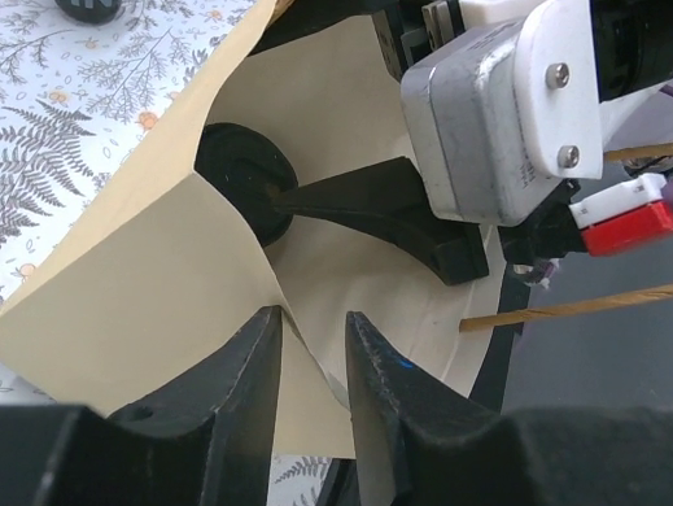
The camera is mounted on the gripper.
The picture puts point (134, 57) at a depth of 50.9 cm.
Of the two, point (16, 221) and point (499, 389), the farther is point (499, 389).
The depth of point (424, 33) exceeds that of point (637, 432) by 16.1 cm.
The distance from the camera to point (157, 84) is 50.2 cm.
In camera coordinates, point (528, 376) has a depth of 49.5 cm.
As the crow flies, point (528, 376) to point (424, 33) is 39.4 cm.
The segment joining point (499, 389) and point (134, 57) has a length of 48.3 cm.
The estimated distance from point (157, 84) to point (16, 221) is 19.9 cm.
